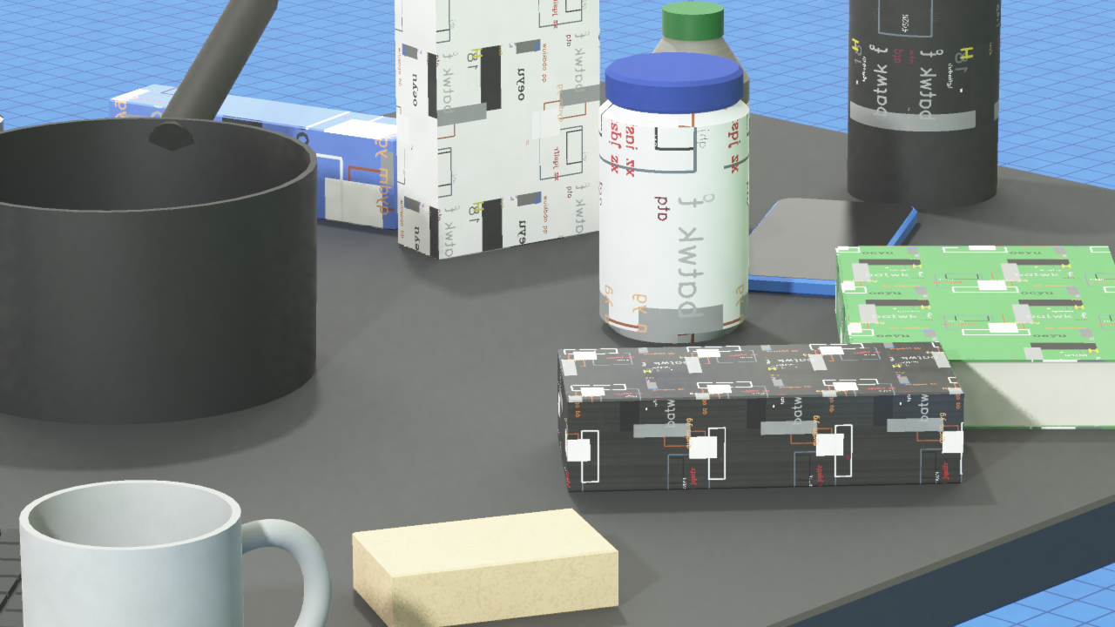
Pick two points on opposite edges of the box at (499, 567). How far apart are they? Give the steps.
Actual size ≈ 10.3 cm
Endpoints: (353, 584), (617, 555)
Size in pixels = √((617 - 353)² + (584 - 555)²) = 266 px
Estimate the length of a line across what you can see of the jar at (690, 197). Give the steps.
Actual size ≈ 6.7 cm
Endpoints: (599, 197), (748, 197)
Size in pixels = 748 - 599 = 149 px
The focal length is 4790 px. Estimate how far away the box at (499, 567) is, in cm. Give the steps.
Depth = focal length · actual size / size in pixels = 4790 · 10.3 / 266 = 185.5 cm
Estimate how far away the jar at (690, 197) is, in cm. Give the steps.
Depth = focal length · actual size / size in pixels = 4790 · 6.7 / 149 = 215.4 cm
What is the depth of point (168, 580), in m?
1.641
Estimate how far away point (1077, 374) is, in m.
2.039
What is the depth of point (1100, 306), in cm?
211.3
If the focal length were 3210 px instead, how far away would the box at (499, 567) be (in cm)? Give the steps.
Depth = focal length · actual size / size in pixels = 3210 · 10.3 / 266 = 124.3 cm
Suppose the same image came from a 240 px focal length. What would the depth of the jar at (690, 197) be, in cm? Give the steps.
Depth = focal length · actual size / size in pixels = 240 · 6.7 / 149 = 10.8 cm
